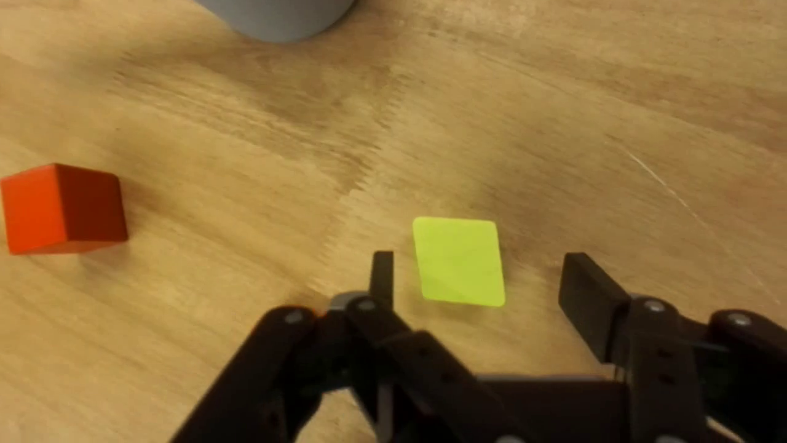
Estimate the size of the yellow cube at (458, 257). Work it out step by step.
Actual size ≈ 2.8 cm
Endpoints: (458, 218), (458, 302)
Size in pixels = 302 − 218 = 84 px
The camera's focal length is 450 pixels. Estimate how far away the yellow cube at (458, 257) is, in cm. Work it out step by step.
Distance = focal length × actual size / size in pixels = 450 × 2.8 / 84 = 15.0 cm
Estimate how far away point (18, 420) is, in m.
0.21
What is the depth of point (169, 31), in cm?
21.1
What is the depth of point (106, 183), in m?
0.20
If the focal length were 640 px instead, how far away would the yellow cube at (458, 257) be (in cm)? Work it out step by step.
Distance = focal length × actual size / size in pixels = 640 × 2.8 / 84 = 21.3 cm
